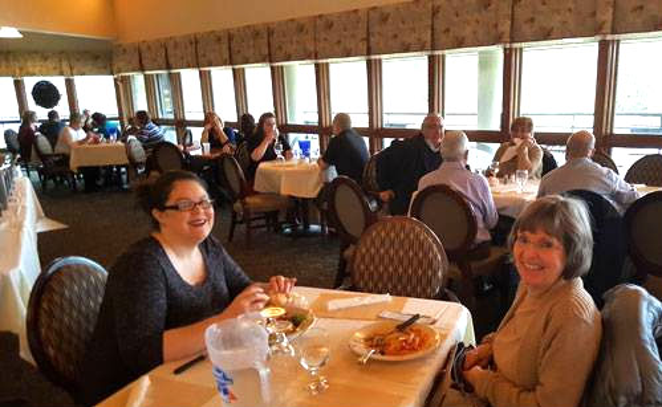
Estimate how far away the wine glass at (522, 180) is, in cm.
374.4
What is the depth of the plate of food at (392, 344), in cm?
142.2
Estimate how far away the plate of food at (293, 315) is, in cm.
159.7
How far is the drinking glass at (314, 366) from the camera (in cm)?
132.0
